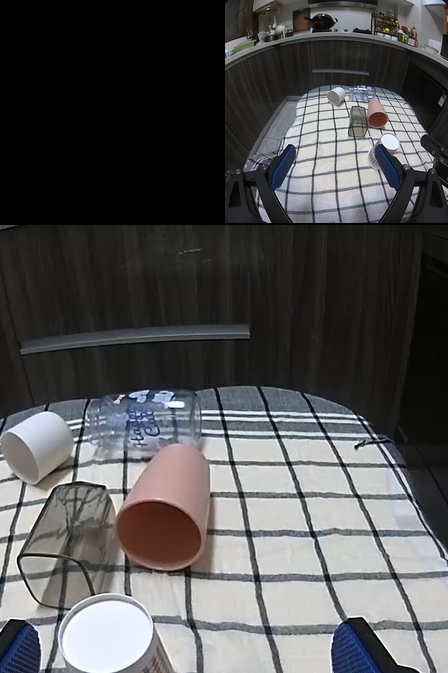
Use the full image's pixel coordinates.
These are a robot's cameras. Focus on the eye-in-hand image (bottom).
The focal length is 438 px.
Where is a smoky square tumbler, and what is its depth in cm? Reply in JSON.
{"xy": [70, 546], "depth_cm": 31.4}
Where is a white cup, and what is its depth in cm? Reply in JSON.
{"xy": [35, 446], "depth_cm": 44.4}
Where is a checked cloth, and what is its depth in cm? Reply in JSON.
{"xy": [286, 588], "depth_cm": 34.8}
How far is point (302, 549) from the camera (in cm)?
37.9
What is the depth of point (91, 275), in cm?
91.3
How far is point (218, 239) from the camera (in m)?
0.84
